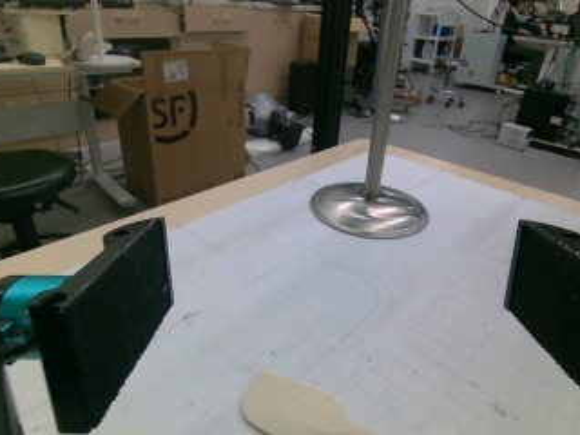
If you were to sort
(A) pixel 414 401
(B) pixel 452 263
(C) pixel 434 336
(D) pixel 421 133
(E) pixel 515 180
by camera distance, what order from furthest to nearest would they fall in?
(D) pixel 421 133, (E) pixel 515 180, (B) pixel 452 263, (C) pixel 434 336, (A) pixel 414 401

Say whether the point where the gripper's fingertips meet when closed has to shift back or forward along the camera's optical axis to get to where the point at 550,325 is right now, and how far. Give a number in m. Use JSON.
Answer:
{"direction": "back", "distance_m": 0.032}

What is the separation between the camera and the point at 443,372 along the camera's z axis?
0.28 metres

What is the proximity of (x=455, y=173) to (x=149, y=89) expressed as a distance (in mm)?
1248

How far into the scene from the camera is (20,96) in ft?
6.21

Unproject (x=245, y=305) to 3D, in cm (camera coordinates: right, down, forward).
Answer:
(-3.7, 7.4, 33.1)

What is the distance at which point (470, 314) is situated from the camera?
1.094ft

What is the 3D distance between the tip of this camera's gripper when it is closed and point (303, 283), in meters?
0.25

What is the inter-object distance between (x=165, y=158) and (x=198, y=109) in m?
0.25

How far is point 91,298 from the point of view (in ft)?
0.22

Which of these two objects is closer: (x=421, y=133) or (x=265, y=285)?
(x=265, y=285)

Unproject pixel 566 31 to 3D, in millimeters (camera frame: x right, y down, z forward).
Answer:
(2524, -1697, 3504)

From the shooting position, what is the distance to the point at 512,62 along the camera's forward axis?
4.88m

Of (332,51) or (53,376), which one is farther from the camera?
(332,51)

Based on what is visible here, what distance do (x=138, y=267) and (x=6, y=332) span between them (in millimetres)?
24

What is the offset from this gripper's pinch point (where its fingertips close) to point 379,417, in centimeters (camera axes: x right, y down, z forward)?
(4.4, 11.9, 13.3)

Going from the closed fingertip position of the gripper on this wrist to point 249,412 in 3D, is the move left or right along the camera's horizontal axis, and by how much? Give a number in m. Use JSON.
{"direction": "left", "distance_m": 0.038}

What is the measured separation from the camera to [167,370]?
27.0 cm

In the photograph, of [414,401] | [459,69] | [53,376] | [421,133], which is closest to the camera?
[53,376]

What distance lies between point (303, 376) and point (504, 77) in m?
5.80

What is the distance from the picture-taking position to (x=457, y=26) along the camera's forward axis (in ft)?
14.59

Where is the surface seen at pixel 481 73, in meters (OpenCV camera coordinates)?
(2.349, -1.770, 4.753)

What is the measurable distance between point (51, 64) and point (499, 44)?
16.138 ft

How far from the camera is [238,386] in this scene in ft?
0.86

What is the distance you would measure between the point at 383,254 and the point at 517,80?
5604 millimetres

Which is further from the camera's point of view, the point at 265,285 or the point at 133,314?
the point at 265,285

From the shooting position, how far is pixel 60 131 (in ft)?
5.82
